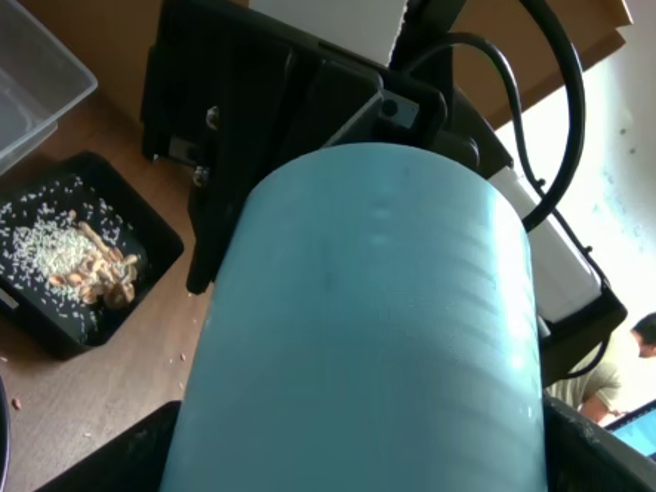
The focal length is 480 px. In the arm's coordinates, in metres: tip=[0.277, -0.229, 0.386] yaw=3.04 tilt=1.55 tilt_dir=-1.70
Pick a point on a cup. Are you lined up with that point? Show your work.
Cup: pixel (366, 314)
Spot straight below the gripper: (362, 426)
Error right in the picture ≈ -0.023 m
Error up in the picture ≈ -0.005 m, after correcting for the viewing angle (in raw pixels, the point is above the landing spot)
Picture right, in the arm's axes = (cos(yaw), sin(yaw)) = (cos(3.04), sin(3.04)) = (-0.995, 0.101)
Picture up, in the arm's axes = (-sin(yaw), cos(yaw)) = (-0.101, -0.995)
Move = error right × picture right + error up × picture up = -0.023 × (-0.995, 0.101) + (-0.005) × (-0.101, -0.995) = (0.023, 0.003) m
Target = tip + move = (0.277, -0.229) + (0.023, 0.003) = (0.300, -0.226) m
Length of the move = √(0.023² + 0.003²) = 0.023 m
Lined up (within 0.02 m)? 0.023 ≥ 0.02, so no
